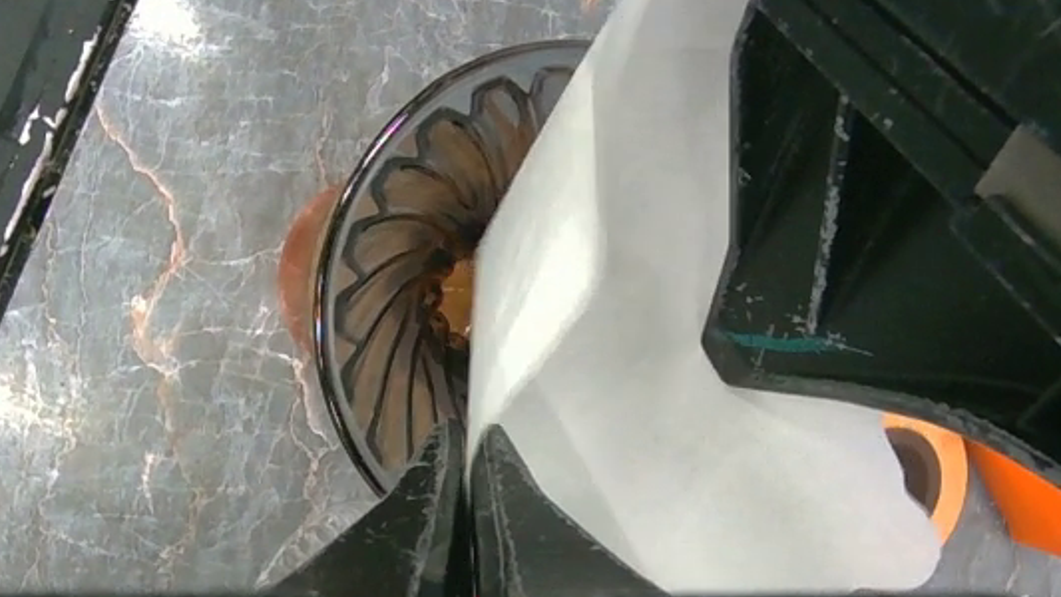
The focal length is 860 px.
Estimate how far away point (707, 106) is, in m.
0.157
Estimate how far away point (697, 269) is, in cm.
16.5
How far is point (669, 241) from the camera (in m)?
0.163
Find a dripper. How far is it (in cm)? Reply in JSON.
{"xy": [405, 321], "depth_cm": 18.2}
